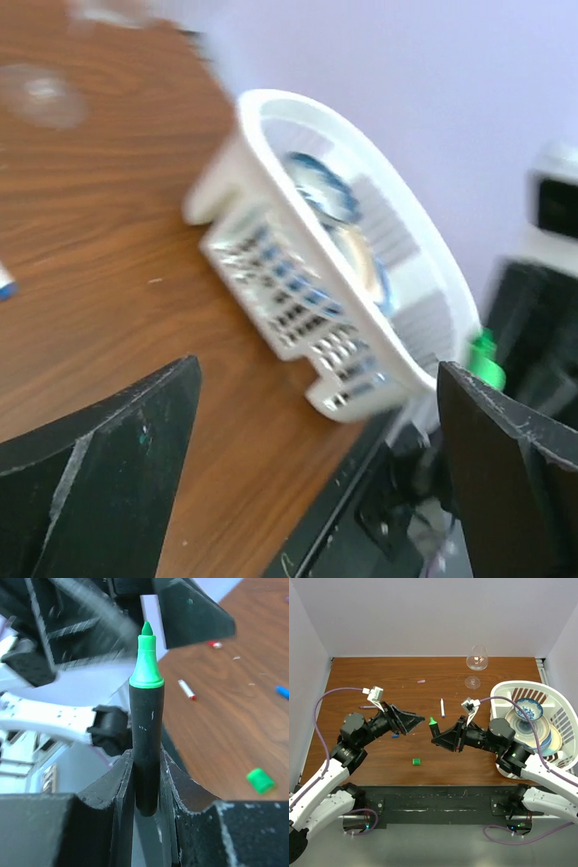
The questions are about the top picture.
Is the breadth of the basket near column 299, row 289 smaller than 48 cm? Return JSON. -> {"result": true}
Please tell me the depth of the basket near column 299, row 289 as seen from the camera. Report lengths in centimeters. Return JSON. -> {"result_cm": 50.4}
